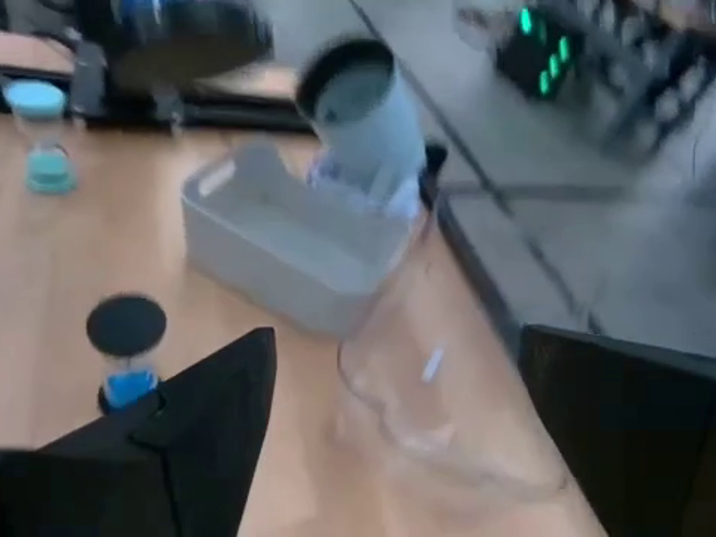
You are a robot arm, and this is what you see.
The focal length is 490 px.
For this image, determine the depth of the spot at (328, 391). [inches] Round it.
Around 17 inches.
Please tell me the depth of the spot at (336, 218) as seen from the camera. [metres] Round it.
Around 0.53 metres.
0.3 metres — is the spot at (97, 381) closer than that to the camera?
Nope.
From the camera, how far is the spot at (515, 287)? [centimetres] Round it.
Around 57 centimetres.
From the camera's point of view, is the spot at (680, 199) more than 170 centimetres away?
Yep.
